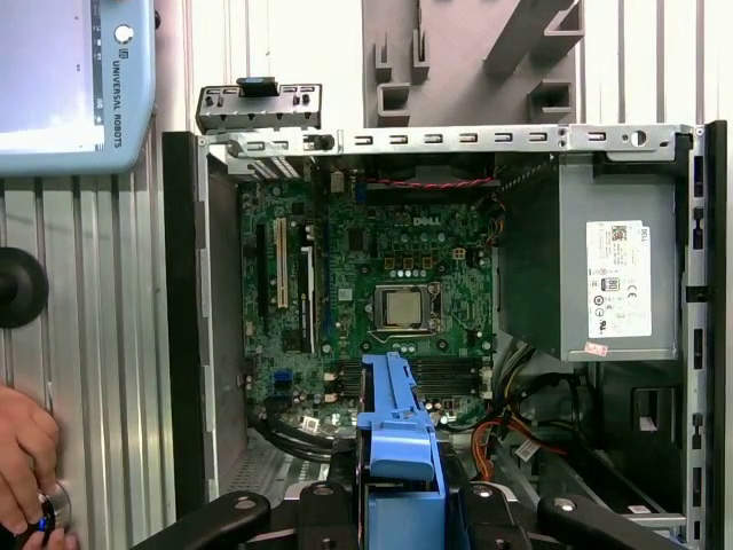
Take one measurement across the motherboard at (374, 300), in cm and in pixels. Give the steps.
Physical size: about 24.1 cm
Endpoints: (244, 304), (490, 297)
Apparent size = sqrt((490 - 244)^2 + (304 - 297)^2) = 246 px
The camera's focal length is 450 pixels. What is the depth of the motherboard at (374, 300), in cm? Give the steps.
Distance = focal length * physical size / apparent size = 450 * 24.1 / 246 = 44.1 cm
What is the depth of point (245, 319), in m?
0.445
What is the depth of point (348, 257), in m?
0.444
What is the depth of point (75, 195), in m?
0.462
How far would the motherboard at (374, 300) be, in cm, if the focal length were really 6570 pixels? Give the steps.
Distance = focal length * physical size / apparent size = 6570 * 24.1 / 246 = 643.6 cm
